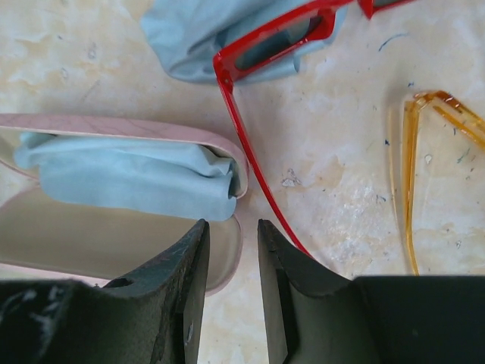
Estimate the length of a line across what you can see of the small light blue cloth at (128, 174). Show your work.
Physical size ≈ 12.9 cm
Opposite edges: (17, 164), (230, 184)
Apparent size = √((230 - 17)² + (184 - 164)²) = 214 px
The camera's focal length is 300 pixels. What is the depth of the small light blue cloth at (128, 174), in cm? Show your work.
Depth = focal length × physical size / apparent size = 300 × 12.9 / 214 = 18.1 cm
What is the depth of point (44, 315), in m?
0.031
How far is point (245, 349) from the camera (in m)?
0.210
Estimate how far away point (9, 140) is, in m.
0.176
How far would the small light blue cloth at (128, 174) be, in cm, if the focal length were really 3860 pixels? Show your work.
Depth = focal length × physical size / apparent size = 3860 × 12.9 / 214 = 232.7 cm
